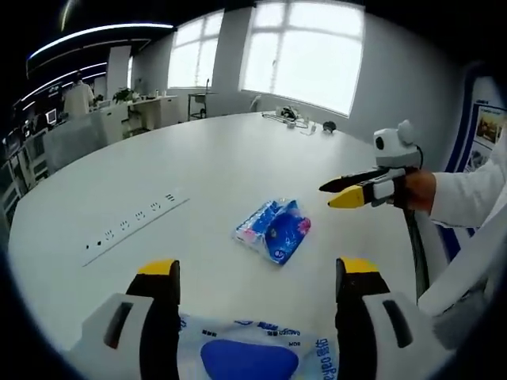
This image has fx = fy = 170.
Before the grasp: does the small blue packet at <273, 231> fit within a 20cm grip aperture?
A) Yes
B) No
A) Yes
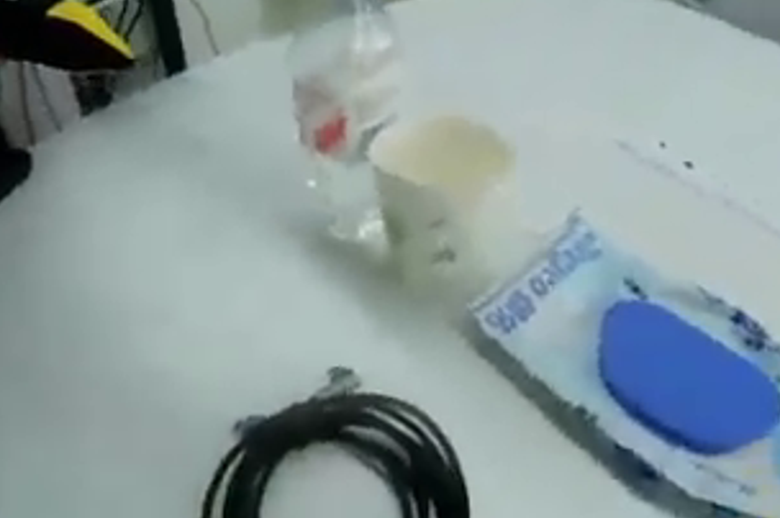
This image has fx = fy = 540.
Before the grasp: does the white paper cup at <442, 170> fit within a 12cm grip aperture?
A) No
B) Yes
B) Yes
